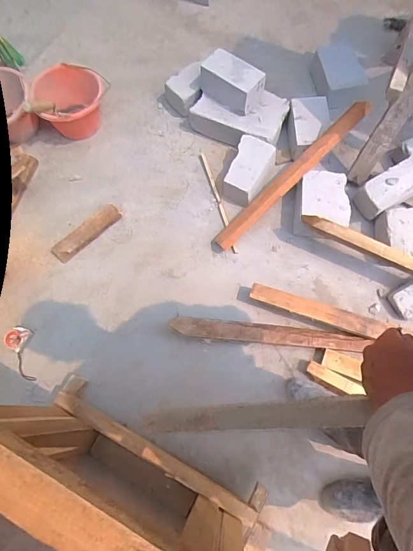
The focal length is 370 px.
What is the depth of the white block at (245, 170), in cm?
127.3
